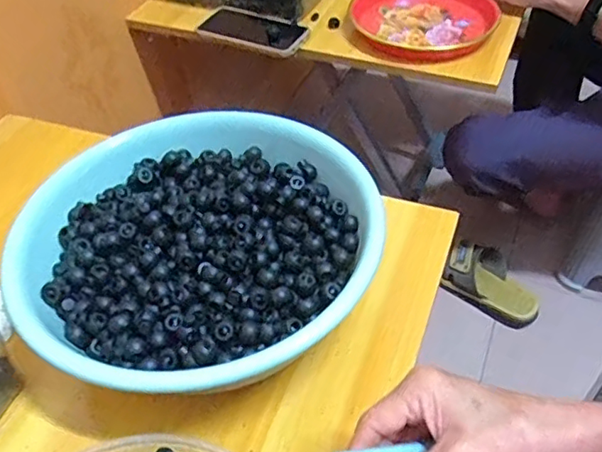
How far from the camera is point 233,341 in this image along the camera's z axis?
1.420 ft

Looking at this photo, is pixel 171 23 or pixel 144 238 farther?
pixel 171 23

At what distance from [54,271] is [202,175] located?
15.8 cm

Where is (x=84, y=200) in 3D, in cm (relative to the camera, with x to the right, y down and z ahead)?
(-20.1, -2.3, 54.4)

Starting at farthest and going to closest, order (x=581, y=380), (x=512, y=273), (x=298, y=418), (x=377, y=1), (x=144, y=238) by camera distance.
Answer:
1. (x=512, y=273)
2. (x=581, y=380)
3. (x=377, y=1)
4. (x=144, y=238)
5. (x=298, y=418)

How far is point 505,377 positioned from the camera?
3.404 ft

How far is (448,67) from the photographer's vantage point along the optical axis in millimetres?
793

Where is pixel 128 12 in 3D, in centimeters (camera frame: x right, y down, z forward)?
(-27.2, -33.7, 94.1)

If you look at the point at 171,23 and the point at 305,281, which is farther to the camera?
the point at 171,23

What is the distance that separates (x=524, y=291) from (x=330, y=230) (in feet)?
2.386

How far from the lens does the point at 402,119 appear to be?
1.346 m

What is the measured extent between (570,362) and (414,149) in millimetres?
634

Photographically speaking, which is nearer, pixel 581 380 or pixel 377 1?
pixel 377 1

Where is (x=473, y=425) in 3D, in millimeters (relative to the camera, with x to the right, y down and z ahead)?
(93, 107, 294)

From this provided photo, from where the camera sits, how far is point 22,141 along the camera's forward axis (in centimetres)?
71.4

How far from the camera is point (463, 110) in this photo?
4.104ft

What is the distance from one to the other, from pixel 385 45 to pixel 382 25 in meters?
0.064

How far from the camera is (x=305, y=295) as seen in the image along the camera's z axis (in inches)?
17.93

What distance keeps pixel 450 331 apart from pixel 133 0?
800mm

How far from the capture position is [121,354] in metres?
0.424

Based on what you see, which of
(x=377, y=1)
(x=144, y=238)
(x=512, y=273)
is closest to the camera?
(x=144, y=238)

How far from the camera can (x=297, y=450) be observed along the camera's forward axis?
16.93 inches

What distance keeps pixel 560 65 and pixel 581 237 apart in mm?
380
